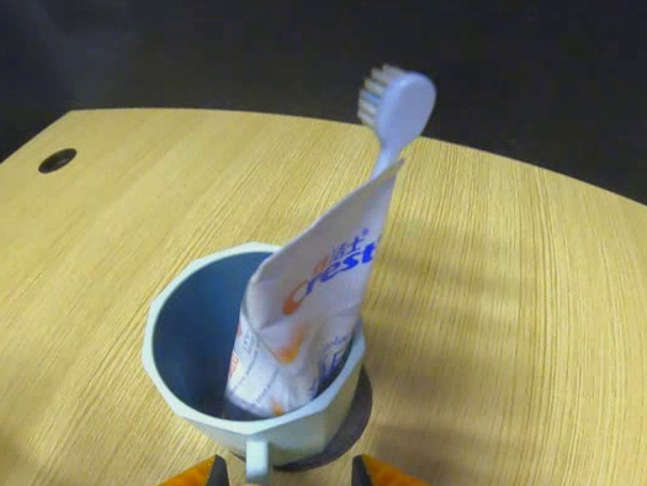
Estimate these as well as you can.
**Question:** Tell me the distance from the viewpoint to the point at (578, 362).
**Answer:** 0.206m.

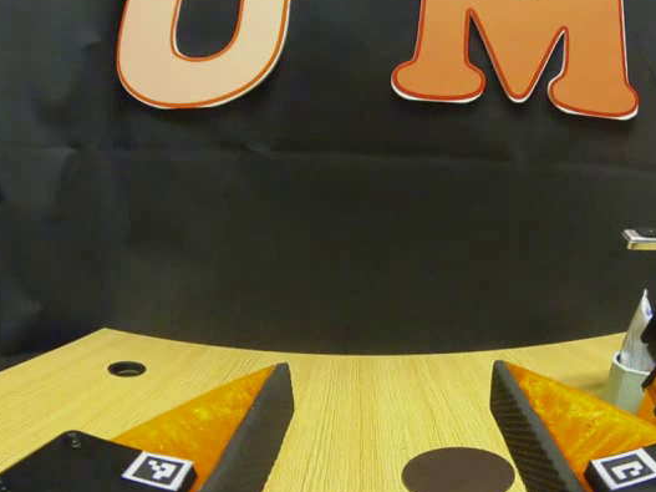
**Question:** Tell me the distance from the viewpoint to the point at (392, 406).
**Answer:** 0.474m.

